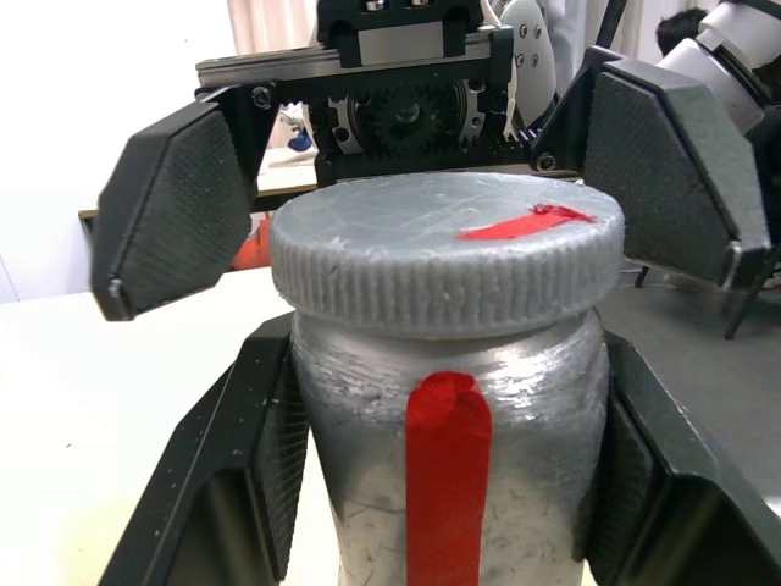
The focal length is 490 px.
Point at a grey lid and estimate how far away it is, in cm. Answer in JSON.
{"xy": [446, 275], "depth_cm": 5.3}
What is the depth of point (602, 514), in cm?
7.0
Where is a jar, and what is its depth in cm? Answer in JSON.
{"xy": [446, 404], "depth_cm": 5.8}
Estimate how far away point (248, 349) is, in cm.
7.7
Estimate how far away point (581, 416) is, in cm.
6.1
